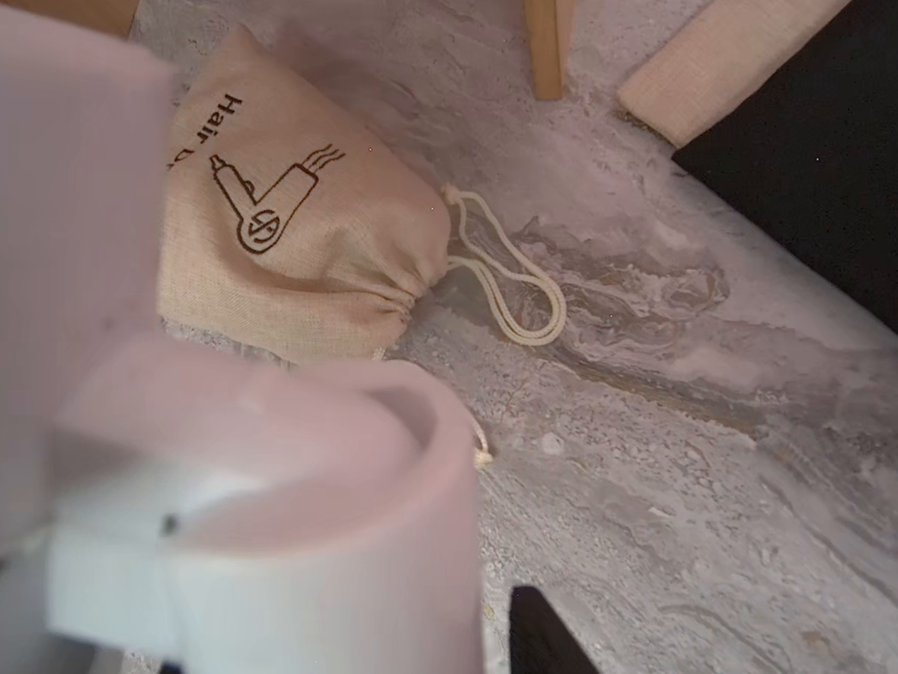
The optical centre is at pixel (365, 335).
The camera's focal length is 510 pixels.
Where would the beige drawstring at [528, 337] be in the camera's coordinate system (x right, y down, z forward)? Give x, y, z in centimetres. (8.3, 0.5, 27.4)
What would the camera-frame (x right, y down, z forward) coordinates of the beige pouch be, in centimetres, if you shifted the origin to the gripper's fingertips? (-3.5, -9.2, 16.2)
